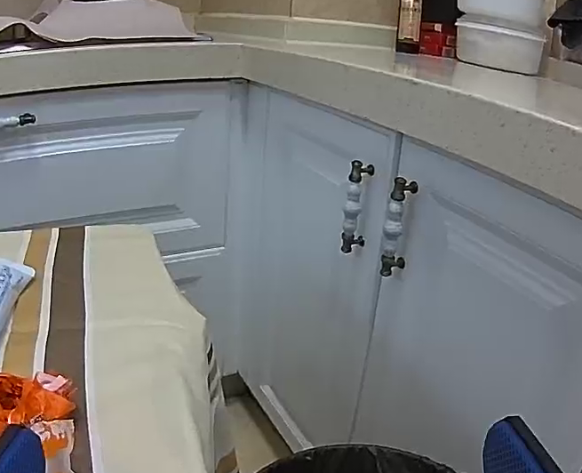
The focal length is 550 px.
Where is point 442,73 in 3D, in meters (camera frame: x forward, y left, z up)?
(0.657, -0.193, 0.209)

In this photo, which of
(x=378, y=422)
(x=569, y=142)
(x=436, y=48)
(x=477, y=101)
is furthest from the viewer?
(x=436, y=48)

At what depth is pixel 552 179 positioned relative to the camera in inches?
15.61

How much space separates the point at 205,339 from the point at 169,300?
5.0 centimetres

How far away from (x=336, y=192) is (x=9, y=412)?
0.529 meters

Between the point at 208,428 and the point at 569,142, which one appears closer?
the point at 208,428

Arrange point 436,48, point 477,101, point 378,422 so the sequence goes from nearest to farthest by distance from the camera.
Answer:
point 477,101 → point 378,422 → point 436,48

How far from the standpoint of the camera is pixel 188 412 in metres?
0.321

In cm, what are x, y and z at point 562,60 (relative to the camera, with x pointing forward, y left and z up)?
(92.5, -52.6, 34.6)

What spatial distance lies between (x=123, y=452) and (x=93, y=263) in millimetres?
254

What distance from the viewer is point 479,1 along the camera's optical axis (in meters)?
0.894

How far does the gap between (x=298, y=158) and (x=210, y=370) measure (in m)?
0.434

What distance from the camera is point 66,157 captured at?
80.4cm

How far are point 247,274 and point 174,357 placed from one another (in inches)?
25.99

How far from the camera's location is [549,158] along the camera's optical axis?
396mm

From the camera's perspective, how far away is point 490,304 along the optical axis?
1.674 feet

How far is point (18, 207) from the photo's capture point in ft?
2.594

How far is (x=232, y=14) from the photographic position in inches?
46.68

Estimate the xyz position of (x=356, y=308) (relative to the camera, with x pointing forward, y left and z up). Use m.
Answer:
(0.722, -0.088, -0.096)

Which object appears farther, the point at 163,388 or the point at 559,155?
the point at 559,155

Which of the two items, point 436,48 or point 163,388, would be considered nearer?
point 163,388

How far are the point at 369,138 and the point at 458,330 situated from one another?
0.248 meters

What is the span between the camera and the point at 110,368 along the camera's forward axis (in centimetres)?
35.1
